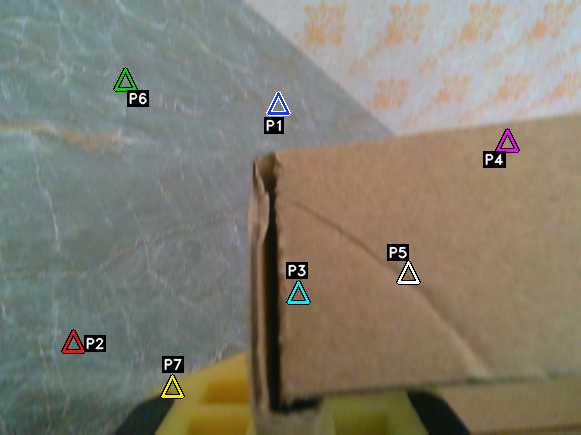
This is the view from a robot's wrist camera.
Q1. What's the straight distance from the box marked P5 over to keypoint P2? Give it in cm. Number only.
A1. 9.6

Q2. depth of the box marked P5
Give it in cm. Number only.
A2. 5.7

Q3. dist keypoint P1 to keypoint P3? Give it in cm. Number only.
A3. 24.9

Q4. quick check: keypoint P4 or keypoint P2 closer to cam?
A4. keypoint P4

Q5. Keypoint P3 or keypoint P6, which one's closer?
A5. keypoint P3

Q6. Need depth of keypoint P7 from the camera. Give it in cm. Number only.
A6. 6.7

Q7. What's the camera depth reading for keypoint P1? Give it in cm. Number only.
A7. 28.3

